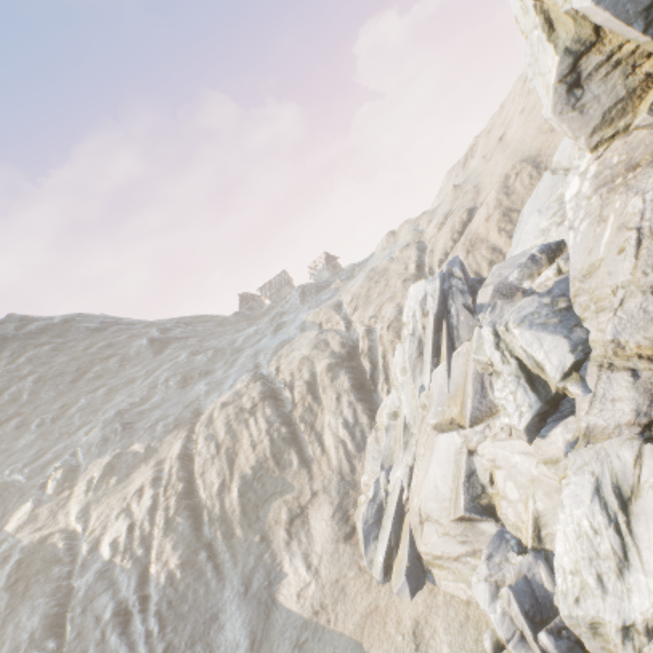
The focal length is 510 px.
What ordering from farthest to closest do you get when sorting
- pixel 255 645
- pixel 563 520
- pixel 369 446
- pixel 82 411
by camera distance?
pixel 82 411, pixel 369 446, pixel 255 645, pixel 563 520

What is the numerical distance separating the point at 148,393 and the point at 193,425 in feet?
67.4

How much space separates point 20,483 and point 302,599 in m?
47.3

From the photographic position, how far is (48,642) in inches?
1352

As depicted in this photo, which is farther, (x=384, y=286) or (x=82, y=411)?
(x=82, y=411)

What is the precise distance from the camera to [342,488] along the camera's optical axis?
1274 inches

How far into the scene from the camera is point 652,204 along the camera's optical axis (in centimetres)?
1652

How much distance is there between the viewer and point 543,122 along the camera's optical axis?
45.8 metres

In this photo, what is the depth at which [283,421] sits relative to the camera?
41.6m

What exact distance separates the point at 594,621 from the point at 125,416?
58.6m

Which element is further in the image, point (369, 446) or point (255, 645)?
point (369, 446)

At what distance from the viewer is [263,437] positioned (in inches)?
1618

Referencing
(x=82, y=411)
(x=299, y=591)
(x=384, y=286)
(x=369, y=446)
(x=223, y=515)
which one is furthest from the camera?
(x=82, y=411)

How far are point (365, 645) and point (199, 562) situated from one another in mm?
15318

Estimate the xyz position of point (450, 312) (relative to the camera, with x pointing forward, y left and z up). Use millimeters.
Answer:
(26429, -6564, 667)

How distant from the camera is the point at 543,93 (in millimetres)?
20722

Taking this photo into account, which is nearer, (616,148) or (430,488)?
(616,148)

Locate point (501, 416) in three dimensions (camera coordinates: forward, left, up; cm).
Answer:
(2058, -741, -382)

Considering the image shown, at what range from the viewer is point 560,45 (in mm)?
18793

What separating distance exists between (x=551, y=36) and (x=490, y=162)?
36.9 metres

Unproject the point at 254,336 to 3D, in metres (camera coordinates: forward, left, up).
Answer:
(75.26, 9.80, -1.78)

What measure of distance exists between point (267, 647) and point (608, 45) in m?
30.8

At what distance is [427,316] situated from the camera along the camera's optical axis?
28.1 m
